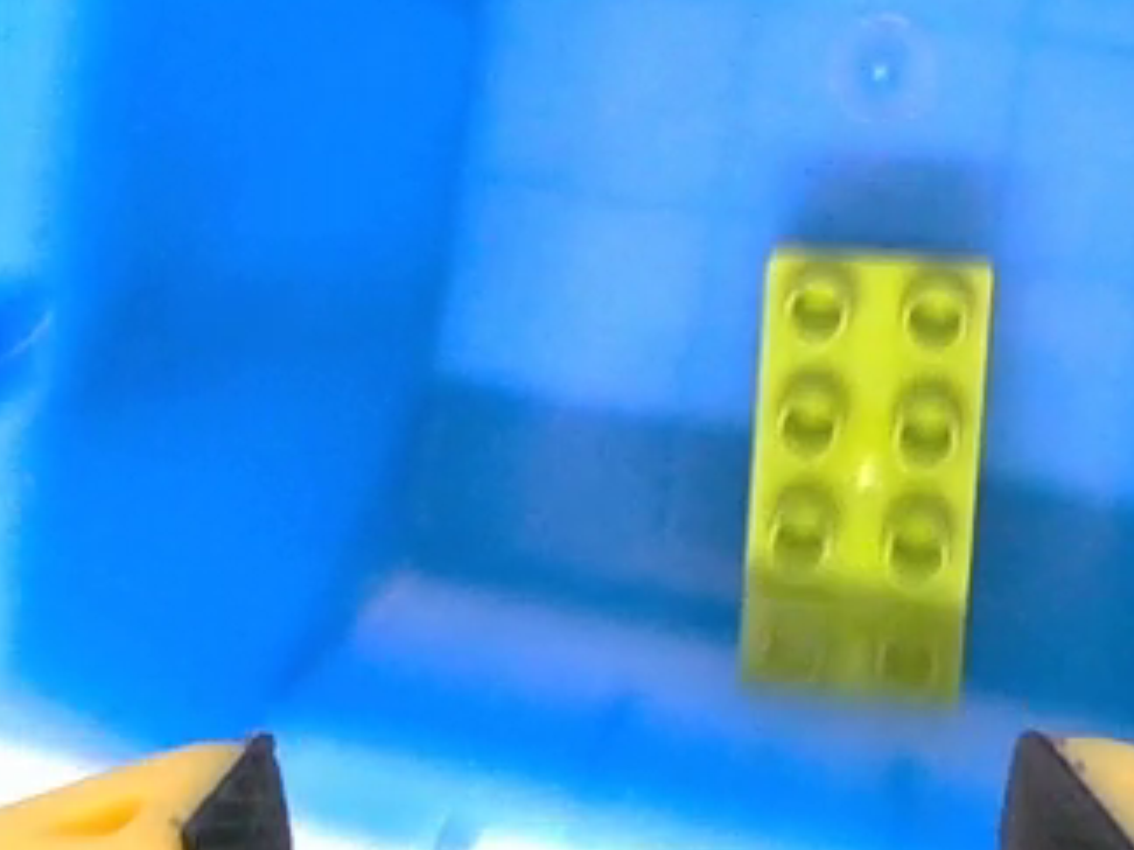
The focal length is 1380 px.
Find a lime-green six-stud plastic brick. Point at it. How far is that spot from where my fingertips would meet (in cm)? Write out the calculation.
Where the fingertips would meet: at (642, 813), depth ≈ 9.3 cm
Lime-green six-stud plastic brick: at (866, 466), depth ≈ 19.7 cm
Ahead = object depth - fingertip depth = 19.7 - 9.3 = 10.4 cm
Right of the fingertips ≈ 3.4 cm
Down from the fingertips ≈ -1.1 cm
Total distance = √(ahead² + right² + down²) = √(10.4² + 3.4² + (-1.1)²) = 11.0 cm
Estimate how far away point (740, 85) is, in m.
0.219
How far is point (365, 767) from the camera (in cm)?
17.8
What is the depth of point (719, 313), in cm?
22.1
